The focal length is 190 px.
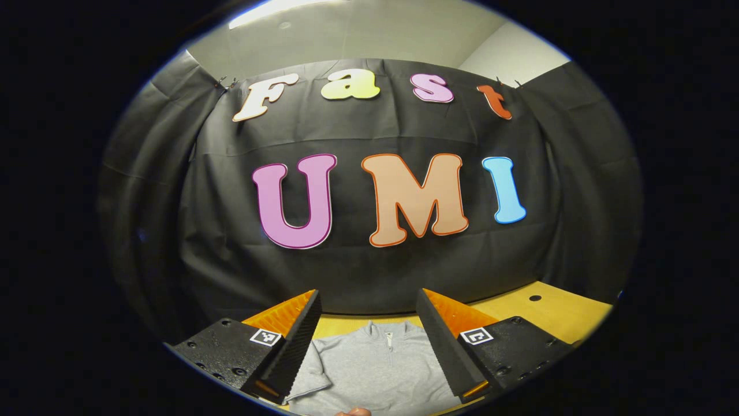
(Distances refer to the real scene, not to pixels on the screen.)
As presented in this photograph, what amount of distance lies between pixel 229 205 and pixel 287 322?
672 millimetres

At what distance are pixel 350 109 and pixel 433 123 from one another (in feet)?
1.039

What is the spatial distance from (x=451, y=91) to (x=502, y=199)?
0.584 m

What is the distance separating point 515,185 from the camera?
0.533 meters

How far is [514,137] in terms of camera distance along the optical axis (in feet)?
1.829

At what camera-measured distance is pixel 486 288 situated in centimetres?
51.6

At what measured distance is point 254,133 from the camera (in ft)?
1.907

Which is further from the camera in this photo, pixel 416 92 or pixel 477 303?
pixel 416 92

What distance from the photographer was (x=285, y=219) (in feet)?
1.845

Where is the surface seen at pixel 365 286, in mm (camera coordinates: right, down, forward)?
(-13, 285, 561)

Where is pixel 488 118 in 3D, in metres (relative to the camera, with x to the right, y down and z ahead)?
(0.519, -0.453, 0.584)

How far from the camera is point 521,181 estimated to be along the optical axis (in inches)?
21.07

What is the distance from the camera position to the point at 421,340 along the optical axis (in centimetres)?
35.5

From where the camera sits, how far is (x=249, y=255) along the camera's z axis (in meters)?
0.555

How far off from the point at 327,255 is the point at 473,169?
60.0 centimetres

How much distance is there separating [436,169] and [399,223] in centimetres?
23.2

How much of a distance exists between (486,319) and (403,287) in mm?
532

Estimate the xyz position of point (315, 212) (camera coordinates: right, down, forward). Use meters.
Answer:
(-0.162, 0.008, 0.541)

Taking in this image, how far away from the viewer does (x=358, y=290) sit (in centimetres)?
55.9
